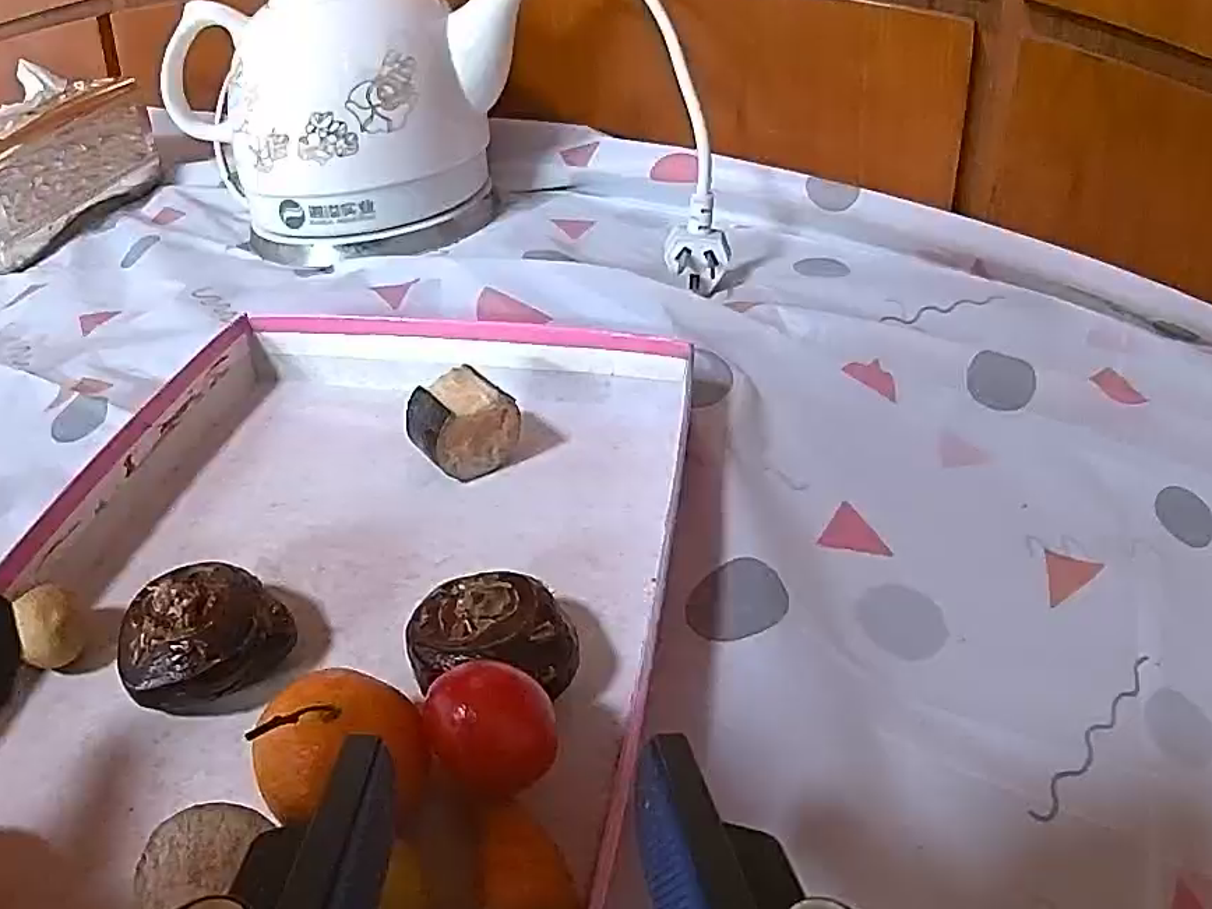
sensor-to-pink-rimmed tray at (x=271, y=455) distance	30.7 cm
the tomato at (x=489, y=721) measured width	2.7 cm
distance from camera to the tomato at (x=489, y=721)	16.9 cm
